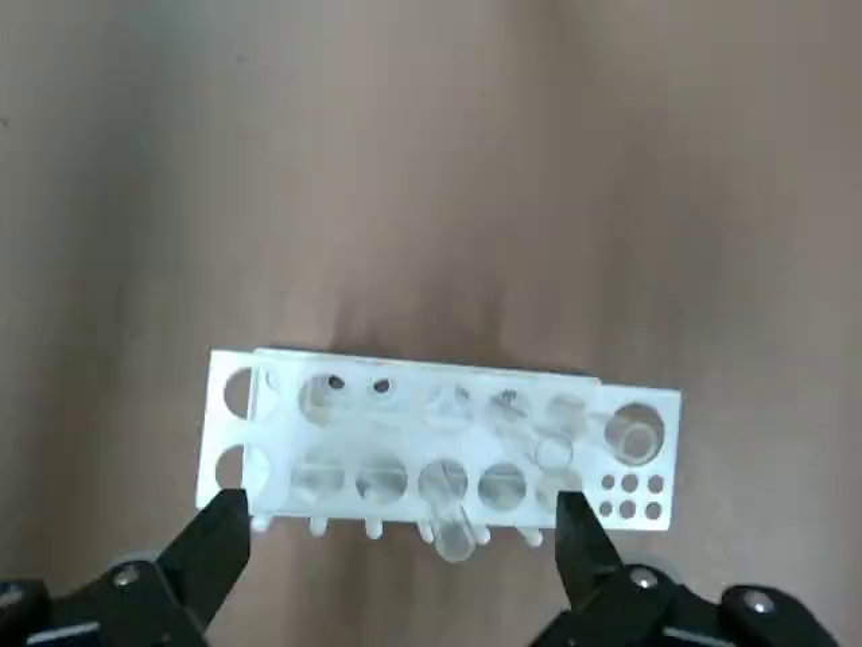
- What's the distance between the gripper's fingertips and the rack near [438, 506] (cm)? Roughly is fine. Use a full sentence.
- The separation between the fingertips and the rack near [438, 506] measures 9 centimeters.
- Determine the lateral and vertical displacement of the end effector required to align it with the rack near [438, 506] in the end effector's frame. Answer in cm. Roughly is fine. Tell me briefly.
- Move 1 centimeter right and 4 centimeters down.
